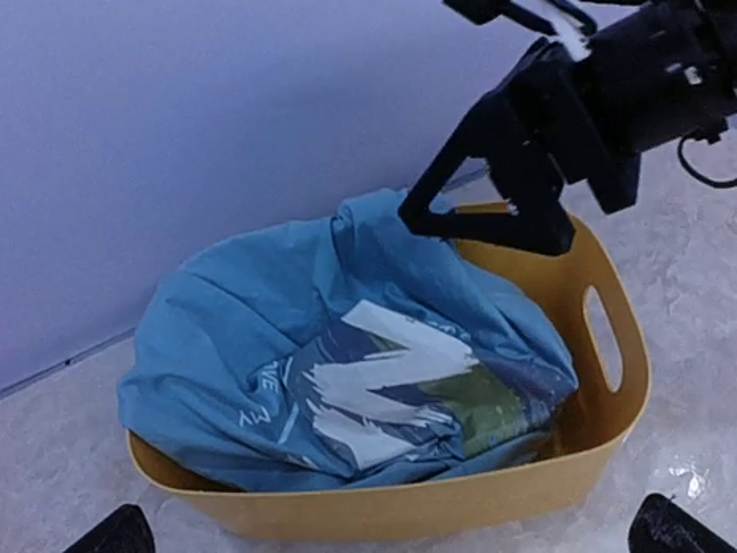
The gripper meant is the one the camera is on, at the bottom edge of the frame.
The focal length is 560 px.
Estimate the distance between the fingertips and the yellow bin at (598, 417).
29.4 cm

